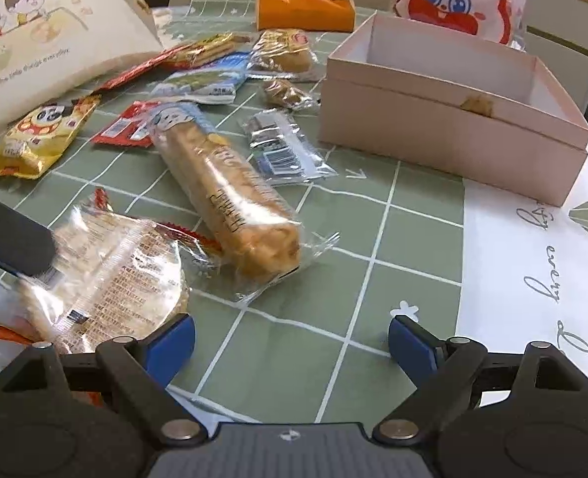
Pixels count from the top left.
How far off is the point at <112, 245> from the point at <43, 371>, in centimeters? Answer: 7.0
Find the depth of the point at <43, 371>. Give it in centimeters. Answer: 7.3
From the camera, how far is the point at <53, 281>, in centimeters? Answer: 11.7
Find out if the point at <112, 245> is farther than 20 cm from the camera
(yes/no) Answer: No.
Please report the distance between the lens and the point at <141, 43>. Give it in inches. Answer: 15.8
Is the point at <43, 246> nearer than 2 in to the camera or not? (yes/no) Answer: No.
